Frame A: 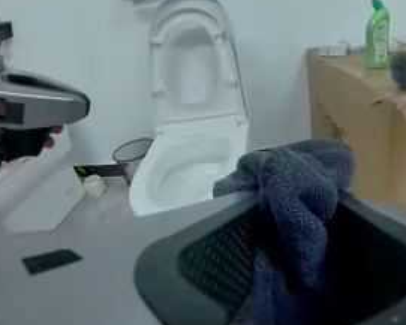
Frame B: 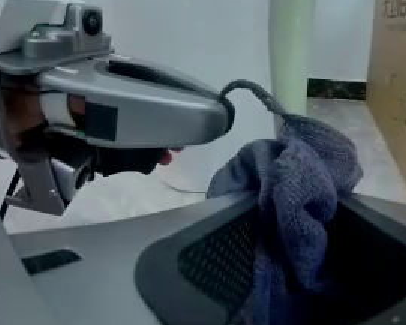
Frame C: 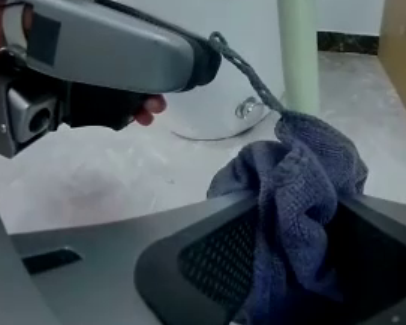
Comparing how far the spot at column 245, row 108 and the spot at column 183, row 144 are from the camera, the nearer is the spot at column 245, row 108.
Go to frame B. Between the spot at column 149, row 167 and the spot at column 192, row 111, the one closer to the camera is the spot at column 192, row 111.
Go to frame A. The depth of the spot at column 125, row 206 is 55.1 in.
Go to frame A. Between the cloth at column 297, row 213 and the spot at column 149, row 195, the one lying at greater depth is the spot at column 149, row 195.
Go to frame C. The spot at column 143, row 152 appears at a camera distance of 19.9 in.
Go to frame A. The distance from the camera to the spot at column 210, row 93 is 36.2 in.
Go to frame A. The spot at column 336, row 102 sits 24.6 in from the camera.
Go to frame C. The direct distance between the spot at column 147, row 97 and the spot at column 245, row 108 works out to 12.6 in.
